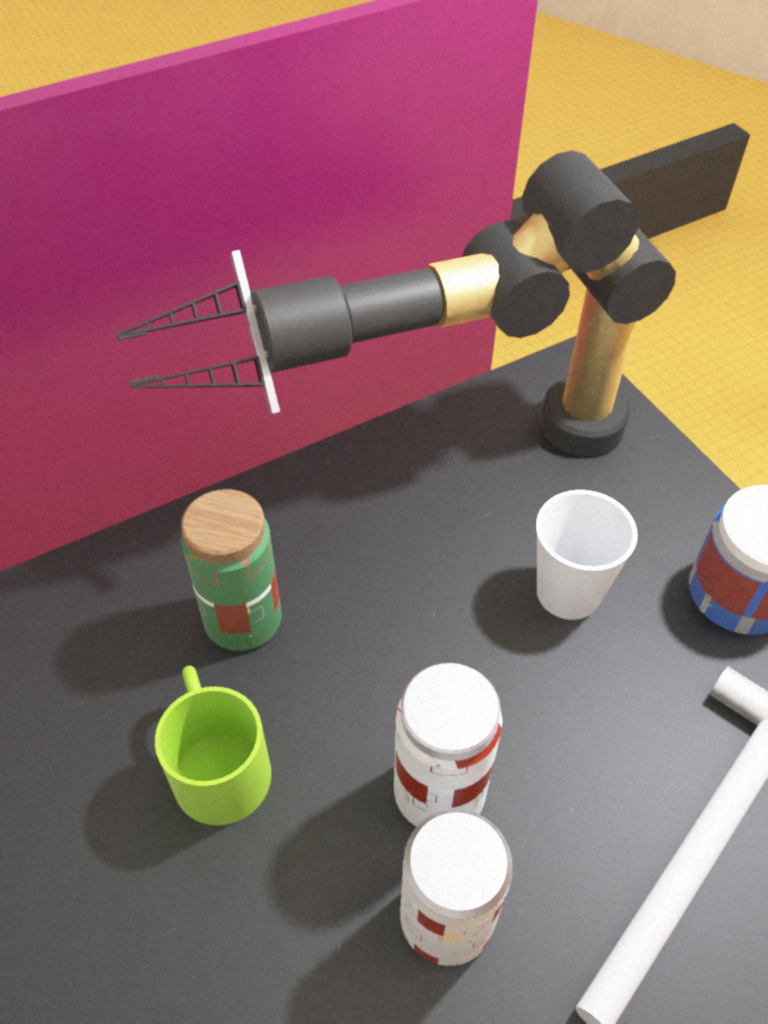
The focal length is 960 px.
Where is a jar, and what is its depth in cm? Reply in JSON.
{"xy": [232, 568], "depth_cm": 71.2}
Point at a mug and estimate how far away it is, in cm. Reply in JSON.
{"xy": [213, 751], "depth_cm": 75.0}
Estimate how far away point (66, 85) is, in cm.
76.4
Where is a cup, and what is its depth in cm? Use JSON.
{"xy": [582, 542], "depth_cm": 83.5}
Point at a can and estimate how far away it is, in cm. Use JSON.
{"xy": [453, 885], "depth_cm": 57.4}
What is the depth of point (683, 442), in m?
0.957
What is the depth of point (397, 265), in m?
1.073
